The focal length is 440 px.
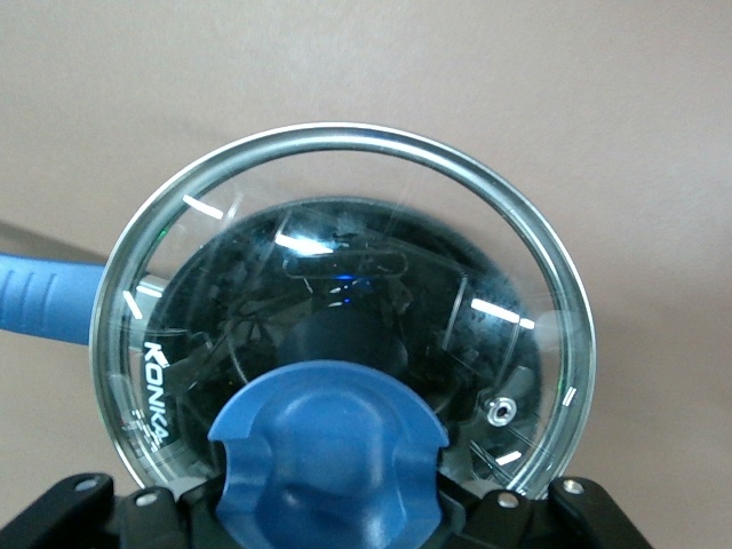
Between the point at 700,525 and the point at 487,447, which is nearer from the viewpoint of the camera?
the point at 487,447

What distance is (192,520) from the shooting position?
0.322 feet

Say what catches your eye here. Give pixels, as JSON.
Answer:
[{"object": "glass lid", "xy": [342, 304]}]

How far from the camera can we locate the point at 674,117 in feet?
0.78

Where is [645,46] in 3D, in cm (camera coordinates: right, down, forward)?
(14.5, -12.2, 23.0)

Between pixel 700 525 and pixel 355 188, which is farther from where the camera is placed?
pixel 700 525

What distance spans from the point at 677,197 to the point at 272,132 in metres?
0.23

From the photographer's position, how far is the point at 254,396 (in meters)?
0.12

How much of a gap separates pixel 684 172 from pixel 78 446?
41.1 cm

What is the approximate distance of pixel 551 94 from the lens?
23.7cm

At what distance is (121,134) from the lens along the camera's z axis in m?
0.24

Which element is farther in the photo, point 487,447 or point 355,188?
point 355,188

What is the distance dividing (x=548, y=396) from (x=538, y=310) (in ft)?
0.27

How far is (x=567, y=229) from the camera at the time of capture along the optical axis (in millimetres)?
255

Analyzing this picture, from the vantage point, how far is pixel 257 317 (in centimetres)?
17.6

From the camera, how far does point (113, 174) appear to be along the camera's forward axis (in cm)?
24.9

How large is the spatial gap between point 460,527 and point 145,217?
0.487 ft

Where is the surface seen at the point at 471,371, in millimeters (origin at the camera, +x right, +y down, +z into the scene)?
(41, 37, 180)
